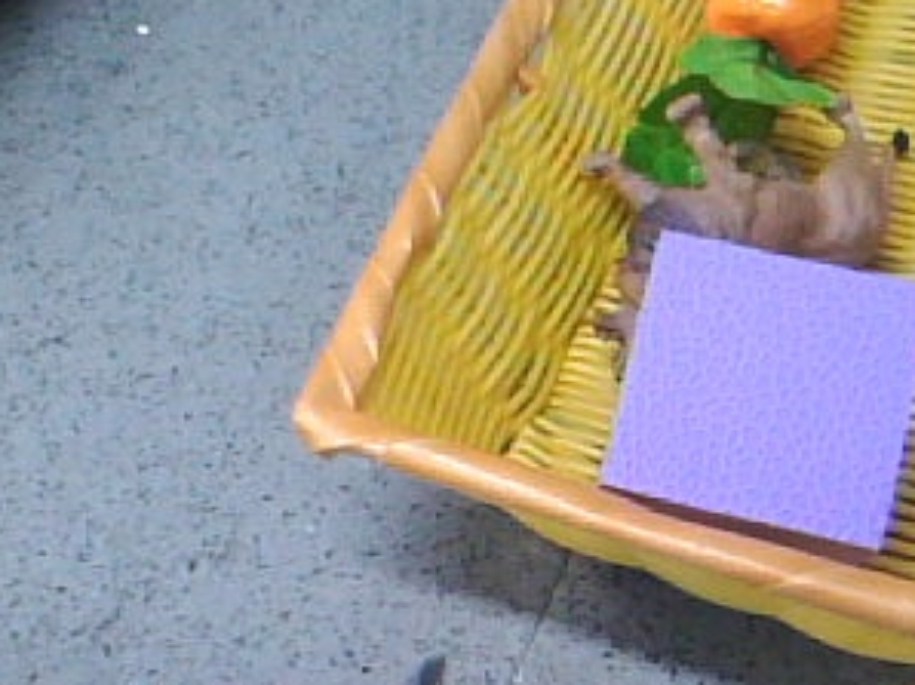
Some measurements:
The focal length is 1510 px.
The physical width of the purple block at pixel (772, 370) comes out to 60 millimetres.
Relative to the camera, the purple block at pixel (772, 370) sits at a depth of 325 millimetres.
